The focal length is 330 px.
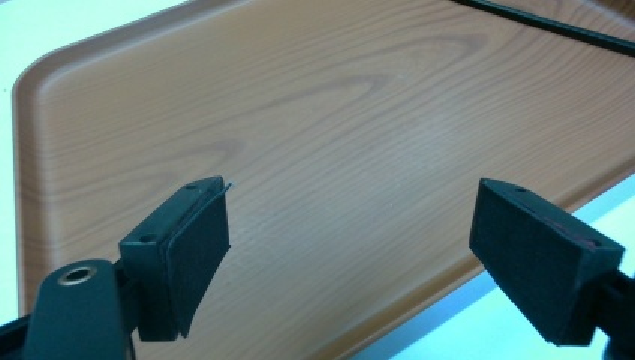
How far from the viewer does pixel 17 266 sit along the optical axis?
15.5 centimetres

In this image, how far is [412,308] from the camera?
136mm

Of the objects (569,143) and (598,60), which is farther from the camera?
(598,60)

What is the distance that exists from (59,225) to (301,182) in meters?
0.132

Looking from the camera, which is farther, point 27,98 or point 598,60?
point 27,98

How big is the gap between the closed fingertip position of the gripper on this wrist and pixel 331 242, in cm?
4.7

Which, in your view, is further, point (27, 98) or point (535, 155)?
point (27, 98)

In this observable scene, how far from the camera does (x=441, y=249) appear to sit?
0.490 ft

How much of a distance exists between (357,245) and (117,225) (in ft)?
0.409

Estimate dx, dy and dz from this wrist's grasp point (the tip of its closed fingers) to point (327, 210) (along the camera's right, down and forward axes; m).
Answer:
(-0.005, 0.008, 0.050)

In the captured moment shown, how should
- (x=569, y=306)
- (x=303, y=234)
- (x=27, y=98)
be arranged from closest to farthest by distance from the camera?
(x=569, y=306) < (x=303, y=234) < (x=27, y=98)

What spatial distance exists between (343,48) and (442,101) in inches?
3.05

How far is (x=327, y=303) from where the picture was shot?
14.1cm

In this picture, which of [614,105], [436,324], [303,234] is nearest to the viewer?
[436,324]

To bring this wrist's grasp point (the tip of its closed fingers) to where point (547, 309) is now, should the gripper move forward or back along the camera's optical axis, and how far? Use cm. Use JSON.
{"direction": "back", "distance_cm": 4.2}

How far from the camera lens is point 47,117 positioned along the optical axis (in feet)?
0.705

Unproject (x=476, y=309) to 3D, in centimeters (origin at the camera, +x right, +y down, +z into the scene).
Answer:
(6.8, 5.5, 13.8)

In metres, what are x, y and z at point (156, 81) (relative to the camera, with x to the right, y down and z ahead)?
(-0.111, -0.068, 0.223)

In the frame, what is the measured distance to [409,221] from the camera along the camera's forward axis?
0.158 m

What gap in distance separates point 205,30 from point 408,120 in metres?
0.170

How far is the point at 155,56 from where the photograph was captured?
0.777ft

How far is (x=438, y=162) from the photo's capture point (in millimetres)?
173

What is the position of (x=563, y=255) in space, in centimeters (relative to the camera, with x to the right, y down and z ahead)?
(5.1, 1.6, 6.7)

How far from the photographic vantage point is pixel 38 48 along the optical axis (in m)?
0.254

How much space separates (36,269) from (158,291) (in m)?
0.139

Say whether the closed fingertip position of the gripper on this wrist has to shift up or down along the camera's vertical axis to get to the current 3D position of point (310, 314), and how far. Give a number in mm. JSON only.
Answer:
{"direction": "down", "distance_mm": 50}

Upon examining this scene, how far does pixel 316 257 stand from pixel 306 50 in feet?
0.482
